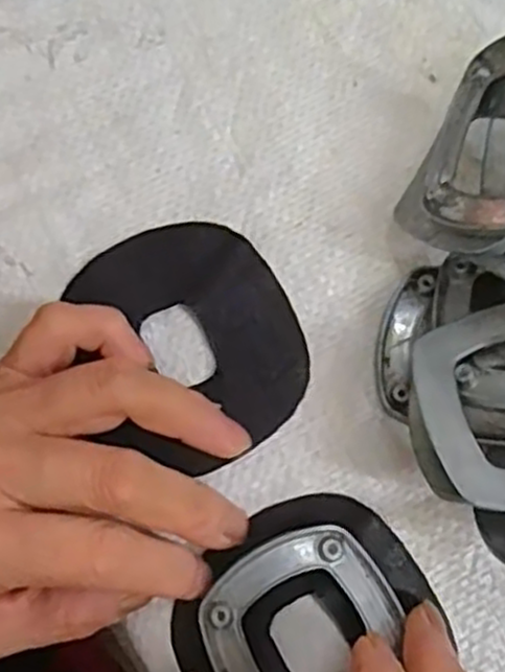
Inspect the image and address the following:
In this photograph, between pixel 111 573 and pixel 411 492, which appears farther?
pixel 411 492

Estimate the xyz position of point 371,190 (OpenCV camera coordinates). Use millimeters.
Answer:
(42, -51, 274)

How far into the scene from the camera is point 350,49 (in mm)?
288

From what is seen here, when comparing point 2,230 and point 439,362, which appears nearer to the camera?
point 439,362

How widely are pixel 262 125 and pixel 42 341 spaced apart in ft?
0.36

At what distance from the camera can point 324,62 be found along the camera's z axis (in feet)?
0.94

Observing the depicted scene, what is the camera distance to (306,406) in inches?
10.18

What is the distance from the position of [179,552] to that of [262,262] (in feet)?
0.32

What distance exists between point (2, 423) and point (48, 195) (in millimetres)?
92

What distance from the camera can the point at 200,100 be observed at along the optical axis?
0.29 metres

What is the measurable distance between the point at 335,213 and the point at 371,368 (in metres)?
0.06

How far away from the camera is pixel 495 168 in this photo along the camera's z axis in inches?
9.69

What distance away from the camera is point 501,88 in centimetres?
23.9

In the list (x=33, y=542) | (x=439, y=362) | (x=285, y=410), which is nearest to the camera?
(x=33, y=542)

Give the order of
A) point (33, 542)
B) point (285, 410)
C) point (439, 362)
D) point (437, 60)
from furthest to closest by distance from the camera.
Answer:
point (437, 60) > point (285, 410) > point (439, 362) > point (33, 542)

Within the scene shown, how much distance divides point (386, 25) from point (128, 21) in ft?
0.32

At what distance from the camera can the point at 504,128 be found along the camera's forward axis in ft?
0.81

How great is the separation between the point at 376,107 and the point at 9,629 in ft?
0.69

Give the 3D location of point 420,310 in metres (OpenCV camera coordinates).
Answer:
(0.056, -0.008, 0.259)

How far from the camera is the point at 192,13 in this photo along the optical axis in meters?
0.30

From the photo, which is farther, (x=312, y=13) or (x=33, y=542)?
(x=312, y=13)

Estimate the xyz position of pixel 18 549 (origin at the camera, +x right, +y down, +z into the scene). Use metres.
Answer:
(-0.060, 0.055, 0.210)

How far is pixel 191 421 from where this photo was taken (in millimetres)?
242
